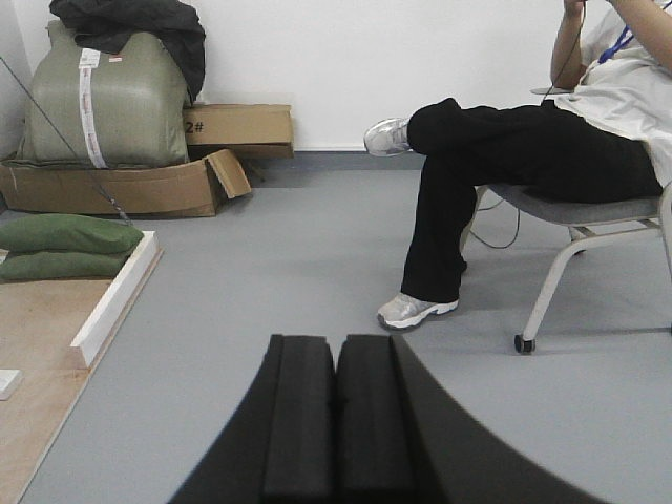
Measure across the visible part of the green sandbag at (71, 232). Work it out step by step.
True size ≈ 12.4 cm
Opposite edges: (71, 250), (72, 215)
Size in pixels = √((72 - 71)² + (250 - 215)²) = 35 px
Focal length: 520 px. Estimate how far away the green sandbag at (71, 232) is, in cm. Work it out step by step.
Depth = focal length · true size / size in pixels = 520 · 12.4 / 35 = 184.2 cm
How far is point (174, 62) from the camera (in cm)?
223.9
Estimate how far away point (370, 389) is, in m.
0.103
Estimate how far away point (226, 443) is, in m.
0.090
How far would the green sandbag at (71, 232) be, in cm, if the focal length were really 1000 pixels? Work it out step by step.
Depth = focal length · true size / size in pixels = 1000 · 12.4 / 35 = 354.3 cm
